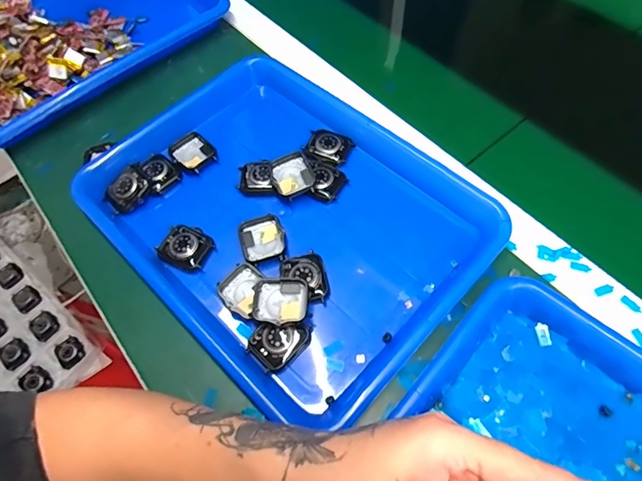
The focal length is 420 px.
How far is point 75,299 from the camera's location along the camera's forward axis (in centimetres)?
72.8

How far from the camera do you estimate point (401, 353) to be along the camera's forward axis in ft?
0.99

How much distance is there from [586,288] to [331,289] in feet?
0.68

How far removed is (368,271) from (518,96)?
899mm

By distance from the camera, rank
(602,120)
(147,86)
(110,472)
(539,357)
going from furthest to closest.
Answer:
(602,120), (147,86), (539,357), (110,472)

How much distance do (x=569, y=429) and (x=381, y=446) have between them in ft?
0.56

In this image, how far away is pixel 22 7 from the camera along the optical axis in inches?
19.16

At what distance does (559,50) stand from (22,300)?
1196mm

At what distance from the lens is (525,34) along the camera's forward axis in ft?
3.21

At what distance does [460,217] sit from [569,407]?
0.17 meters

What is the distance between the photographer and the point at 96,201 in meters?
0.40

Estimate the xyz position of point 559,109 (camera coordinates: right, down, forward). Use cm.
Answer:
(57.7, -31.7, 102.1)

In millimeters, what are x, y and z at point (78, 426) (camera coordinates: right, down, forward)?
(-156, 119, 272)

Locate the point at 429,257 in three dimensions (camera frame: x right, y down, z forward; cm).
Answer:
(9.4, 1.5, 36.5)

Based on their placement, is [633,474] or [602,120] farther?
[602,120]

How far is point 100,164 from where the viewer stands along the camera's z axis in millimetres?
409

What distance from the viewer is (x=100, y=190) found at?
402mm

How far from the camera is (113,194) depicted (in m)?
0.40

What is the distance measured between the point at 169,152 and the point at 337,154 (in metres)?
0.17

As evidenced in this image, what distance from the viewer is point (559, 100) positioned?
1.01m

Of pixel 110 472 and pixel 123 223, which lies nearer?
pixel 110 472

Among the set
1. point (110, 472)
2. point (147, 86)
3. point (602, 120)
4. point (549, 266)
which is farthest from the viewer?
point (602, 120)

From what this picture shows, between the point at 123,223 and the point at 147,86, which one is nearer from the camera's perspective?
the point at 123,223
